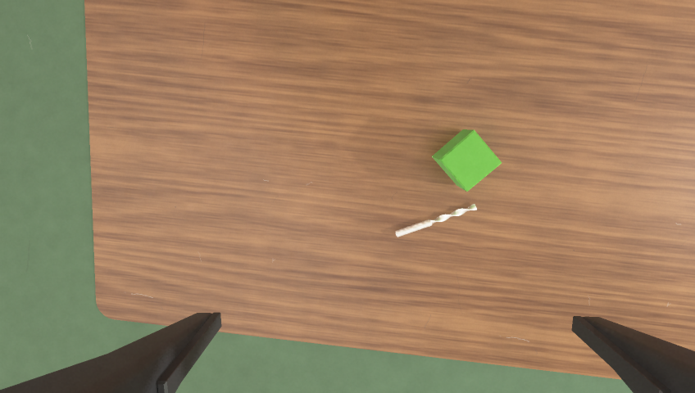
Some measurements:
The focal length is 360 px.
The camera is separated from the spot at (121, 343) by 0.331m.
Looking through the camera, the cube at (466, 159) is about 0.253m away.
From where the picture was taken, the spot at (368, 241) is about 0.301m away.
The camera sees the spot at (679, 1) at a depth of 0.256m.
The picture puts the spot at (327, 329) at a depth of 0.318m.
